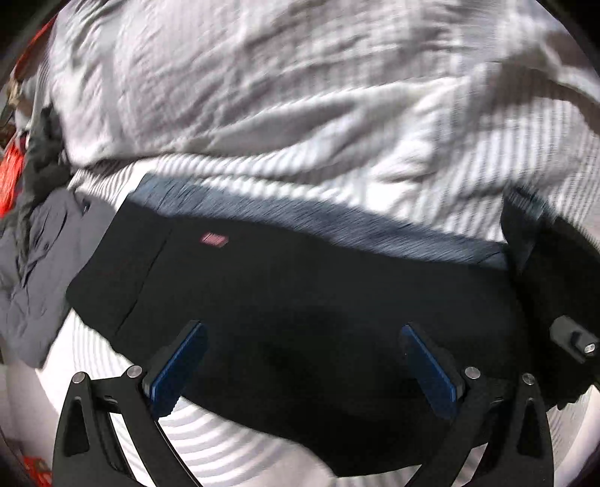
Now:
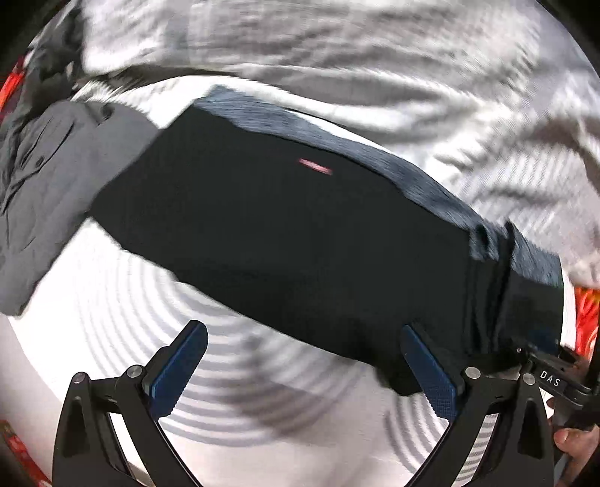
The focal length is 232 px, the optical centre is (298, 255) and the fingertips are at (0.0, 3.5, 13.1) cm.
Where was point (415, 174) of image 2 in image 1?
[338, 213]
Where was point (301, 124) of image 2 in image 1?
[208, 197]
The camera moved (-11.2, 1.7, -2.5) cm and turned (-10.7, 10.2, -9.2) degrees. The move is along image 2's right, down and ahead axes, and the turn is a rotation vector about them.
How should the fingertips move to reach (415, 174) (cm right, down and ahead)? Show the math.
Same point in image 1: (338, 213)
Lens distortion: too large to triangulate
Depth: about 20.6 cm
Right of the camera: about 12.0 cm
Down from the camera: about -8.3 cm
From the fingertips = (right, down, depth) - fingertips = (12.0, -8.3, 20.6) - (0.0, 3.5, 13.1) = (12.0, -11.8, 7.5) cm
Between the fingers? no
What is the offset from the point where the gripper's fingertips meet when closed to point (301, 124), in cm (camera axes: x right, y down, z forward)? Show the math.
Same point in image 1: (208, 197)
Lens distortion: large, but it mostly cancels out here
Corrected for the turn = (208, 197) rotated by (10.7, -10.2, 9.2) degrees = (163, 120)
Parallax in x = 163 - 301 = -138 px
Pixels from centre = 163 - 298 = -135 px
Depth = (focal length * move right - pixels from centre * move ahead) / parallax = (232 * (-11.2) - (-135) * (-2.5)) / (-138) = (-2598.4 - 337.5) / (-138) = -2935.9 / (-138) = 21.3 cm
Right of the camera: about 0.3 cm
Down from the camera: about -13.5 cm
From the fingertips = (right, down, depth) - fingertips = (0.3, -13.5, 21.3) - (0.0, 3.5, 13.1) = (0.3, -17.0, 8.2) cm
Between the fingers? no
